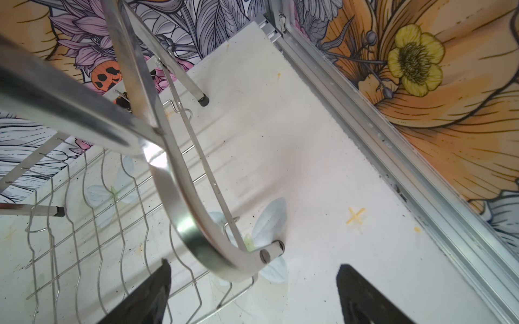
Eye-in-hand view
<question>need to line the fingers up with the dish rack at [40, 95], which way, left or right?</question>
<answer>left</answer>
